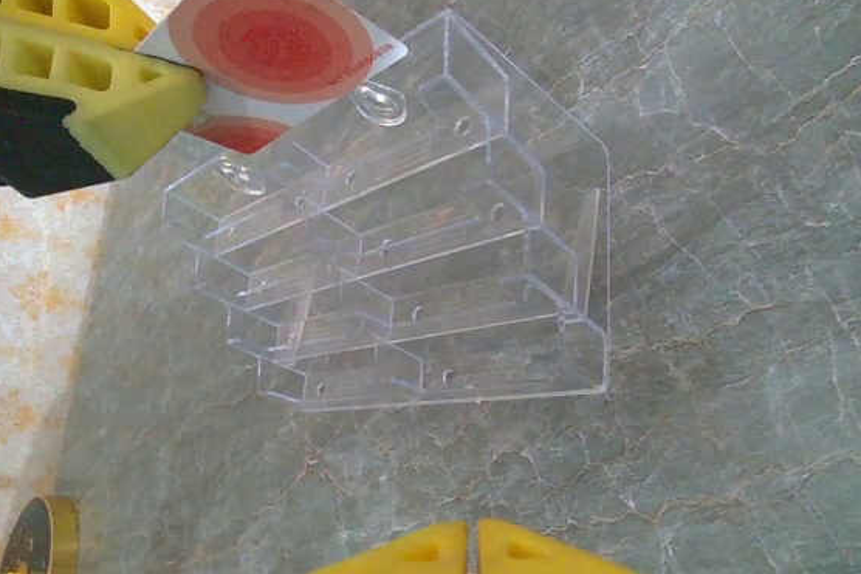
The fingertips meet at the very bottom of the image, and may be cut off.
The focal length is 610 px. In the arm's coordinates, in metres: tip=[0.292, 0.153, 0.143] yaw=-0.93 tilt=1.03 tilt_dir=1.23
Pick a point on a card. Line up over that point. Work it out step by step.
Card: at (277, 48)
Where the gripper would land: (756, 541)
Error right in the picture ≈ -0.065 m
Error up in the picture ≈ 0.132 m
Picture right, in the arm's axes = (cos(yaw), sin(yaw)) = (cos(-0.93), sin(-0.93)) = (0.598, -0.802)
Picture up, in the arm's axes = (-sin(yaw), cos(yaw)) = (0.802, 0.598)
Move = error right · picture right + error up · picture up = -0.065 · (0.598, -0.802) + 0.132 · (0.802, 0.598) = (0.067, 0.131) m
Goal = tip + move = (0.292, 0.153) + (0.067, 0.131) = (0.359, 0.284) m
Length of the move = √(0.067² + 0.131²) = 0.147 m
Lined up already (within 0.02 m)? 0.147 ≥ 0.02, so no
